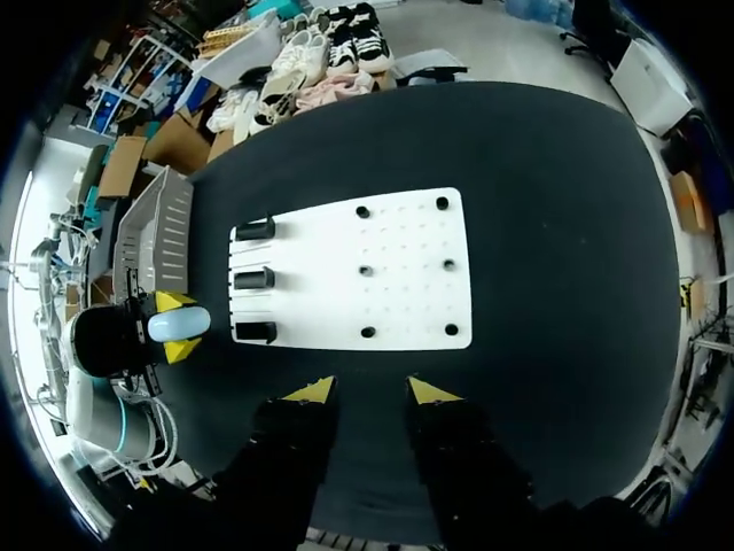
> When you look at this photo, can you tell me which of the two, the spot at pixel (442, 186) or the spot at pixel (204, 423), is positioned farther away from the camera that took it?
The spot at pixel (204, 423)
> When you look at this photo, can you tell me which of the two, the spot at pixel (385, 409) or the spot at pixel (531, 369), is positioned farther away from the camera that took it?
The spot at pixel (385, 409)
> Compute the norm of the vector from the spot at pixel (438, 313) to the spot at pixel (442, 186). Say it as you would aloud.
Thirteen centimetres
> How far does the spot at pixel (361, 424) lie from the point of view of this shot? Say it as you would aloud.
Twenty-five centimetres
